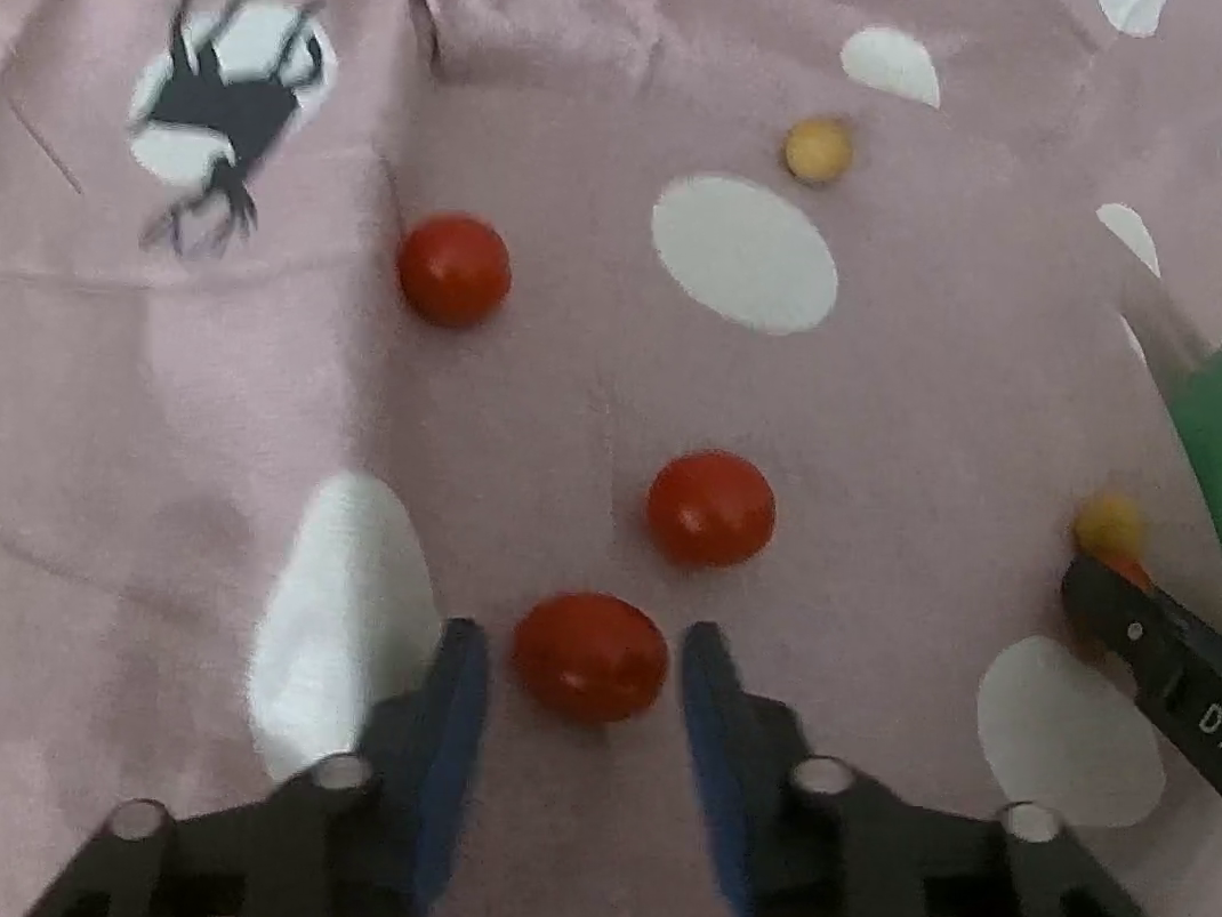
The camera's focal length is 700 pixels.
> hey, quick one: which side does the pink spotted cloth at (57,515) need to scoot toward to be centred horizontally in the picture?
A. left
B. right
B. right
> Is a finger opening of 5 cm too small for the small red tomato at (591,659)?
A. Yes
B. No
B. No
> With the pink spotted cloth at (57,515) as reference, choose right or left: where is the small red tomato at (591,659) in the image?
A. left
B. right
B. right
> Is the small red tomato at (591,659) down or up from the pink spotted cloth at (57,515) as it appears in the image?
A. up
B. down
B. down
